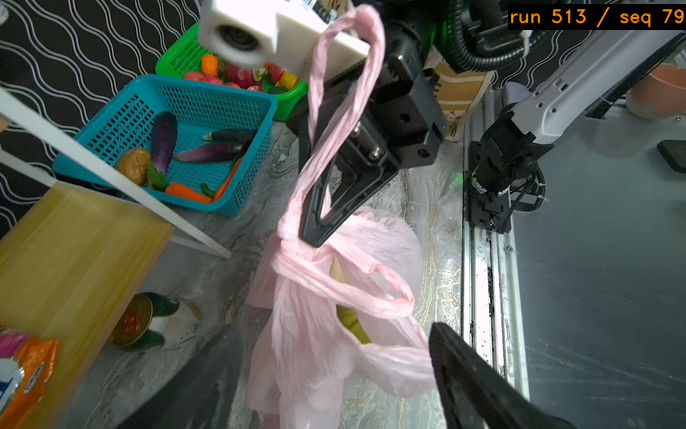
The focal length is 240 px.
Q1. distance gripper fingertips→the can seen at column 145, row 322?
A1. 0.316m

